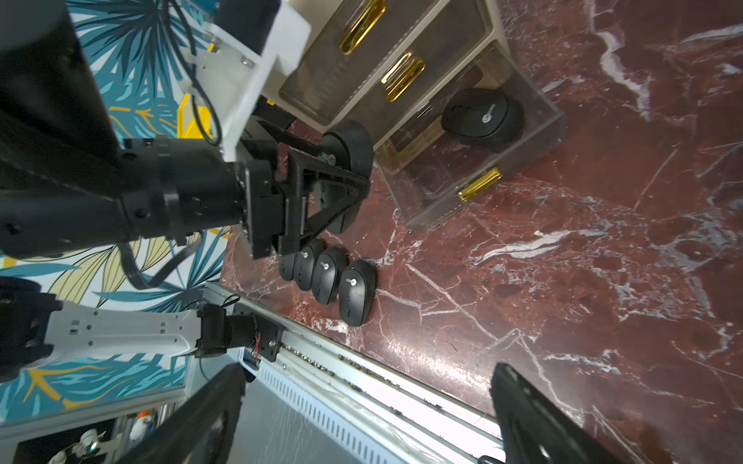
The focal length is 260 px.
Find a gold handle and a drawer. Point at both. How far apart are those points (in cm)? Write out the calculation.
Gold handle: at (491, 176), depth ≈ 28.2 cm
Drawer: at (367, 26), depth ≈ 22.5 cm
Offset across the image ≈ 17.4 cm
Depth offset = 28.2 - 22.5 = 5.7 cm
Total distance = sqrt(offset across the image^2 + depth offset^2) = sqrt(17.4^2 + 5.7^2) = 18.3 cm
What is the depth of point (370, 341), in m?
0.407
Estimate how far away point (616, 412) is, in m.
0.236
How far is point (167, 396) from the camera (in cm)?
72.2
